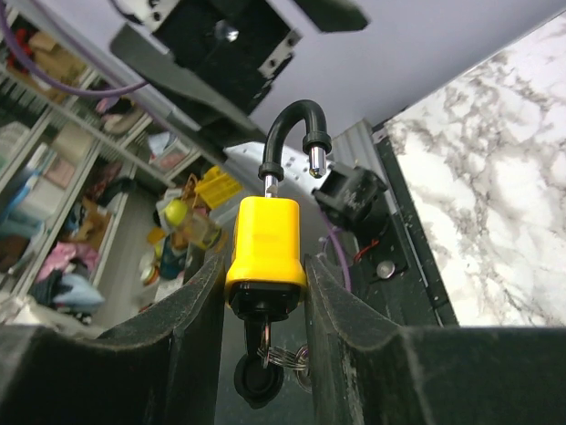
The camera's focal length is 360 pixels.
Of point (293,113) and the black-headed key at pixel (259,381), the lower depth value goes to the black-headed key at pixel (259,381).
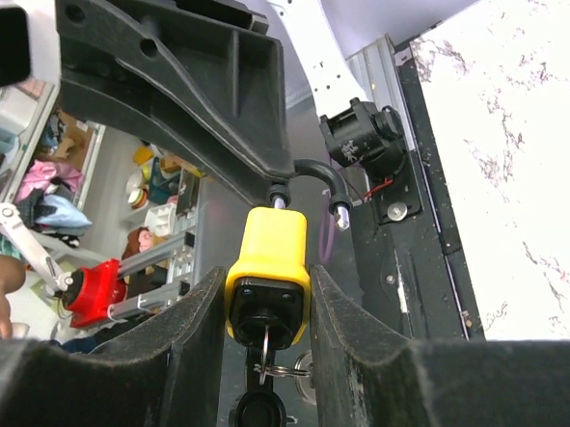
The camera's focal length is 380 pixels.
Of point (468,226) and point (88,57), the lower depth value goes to point (88,57).
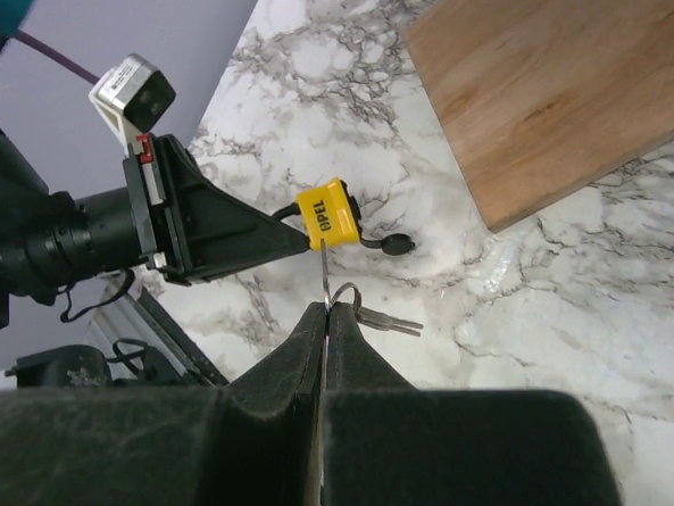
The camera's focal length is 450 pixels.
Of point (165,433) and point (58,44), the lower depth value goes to point (165,433).
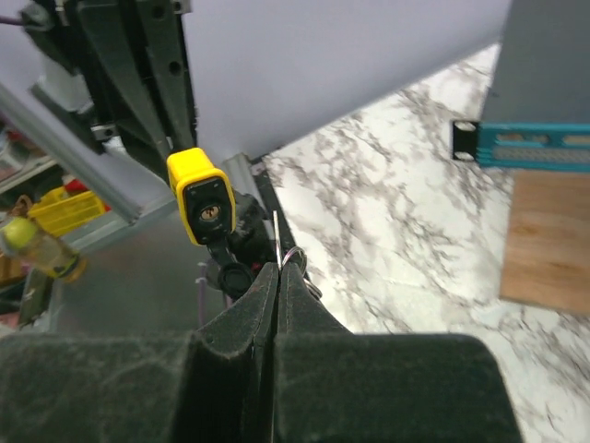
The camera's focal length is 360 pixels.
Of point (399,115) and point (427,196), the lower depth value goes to point (427,196).
